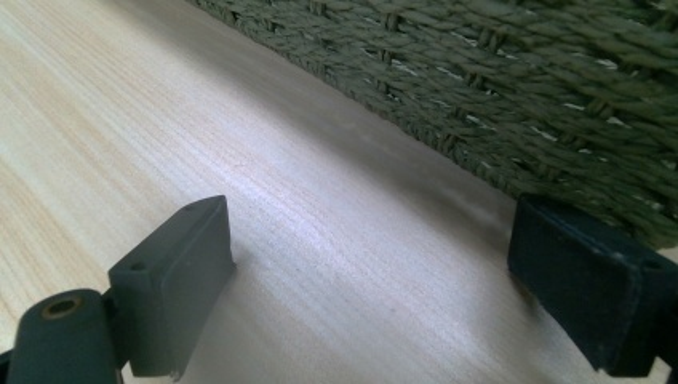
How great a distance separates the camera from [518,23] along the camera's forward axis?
0.074 metres

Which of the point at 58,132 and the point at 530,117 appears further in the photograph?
the point at 58,132

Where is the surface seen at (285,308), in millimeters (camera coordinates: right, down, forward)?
(-15, 33, 99)

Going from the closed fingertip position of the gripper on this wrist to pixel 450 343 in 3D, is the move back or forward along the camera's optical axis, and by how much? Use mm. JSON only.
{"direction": "back", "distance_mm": 17}

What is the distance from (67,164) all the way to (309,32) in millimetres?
97

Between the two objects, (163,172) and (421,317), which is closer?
(421,317)

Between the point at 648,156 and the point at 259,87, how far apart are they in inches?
4.75

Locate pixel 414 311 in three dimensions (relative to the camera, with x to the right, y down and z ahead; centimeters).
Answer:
(2.2, 3.4, 9.9)

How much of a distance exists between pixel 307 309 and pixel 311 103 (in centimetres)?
7.6

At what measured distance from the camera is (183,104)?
13.4 centimetres

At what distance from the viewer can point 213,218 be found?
8.0 centimetres

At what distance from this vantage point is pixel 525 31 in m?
0.074

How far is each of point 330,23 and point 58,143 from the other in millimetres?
107

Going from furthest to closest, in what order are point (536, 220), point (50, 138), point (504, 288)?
point (50, 138) > point (504, 288) > point (536, 220)

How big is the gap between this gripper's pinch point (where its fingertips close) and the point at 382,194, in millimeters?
9

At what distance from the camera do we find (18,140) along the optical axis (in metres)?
0.126

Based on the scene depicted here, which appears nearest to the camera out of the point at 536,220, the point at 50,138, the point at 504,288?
the point at 536,220

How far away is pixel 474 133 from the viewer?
0.103m

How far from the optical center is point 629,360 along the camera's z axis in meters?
0.061

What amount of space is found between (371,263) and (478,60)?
6.3 centimetres

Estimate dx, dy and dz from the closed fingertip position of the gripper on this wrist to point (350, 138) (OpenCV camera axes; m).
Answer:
(-0.004, -0.026, 0.014)

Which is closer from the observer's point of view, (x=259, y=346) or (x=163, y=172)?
(x=259, y=346)

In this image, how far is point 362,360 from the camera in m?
0.093

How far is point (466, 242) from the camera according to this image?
10.8 cm

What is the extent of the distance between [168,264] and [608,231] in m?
0.085

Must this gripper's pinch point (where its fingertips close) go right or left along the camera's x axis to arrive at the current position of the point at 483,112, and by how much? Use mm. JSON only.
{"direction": "right", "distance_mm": 31}

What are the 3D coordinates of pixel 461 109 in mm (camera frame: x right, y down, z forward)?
(36, -24, 100)
